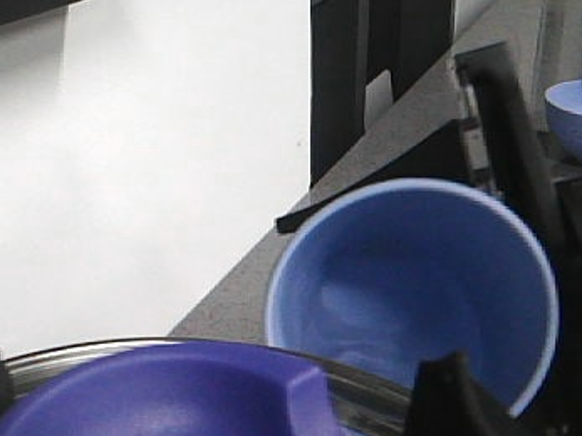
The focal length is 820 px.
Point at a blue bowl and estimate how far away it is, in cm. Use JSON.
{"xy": [410, 272], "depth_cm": 28.4}
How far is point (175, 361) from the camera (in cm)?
11.2
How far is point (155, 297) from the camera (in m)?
0.63
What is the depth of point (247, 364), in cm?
11.1
